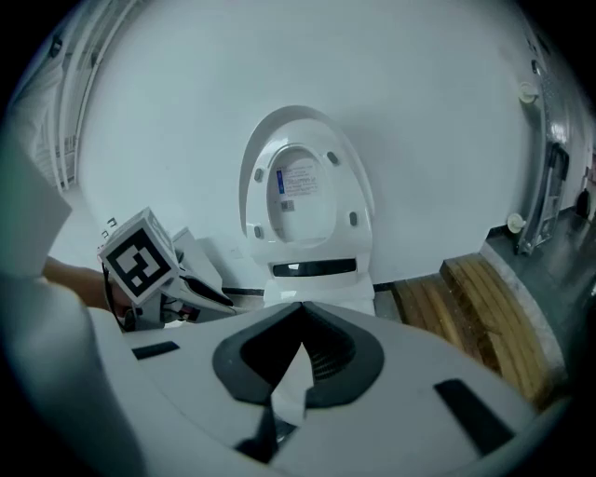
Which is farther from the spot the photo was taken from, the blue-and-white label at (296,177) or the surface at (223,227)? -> The surface at (223,227).
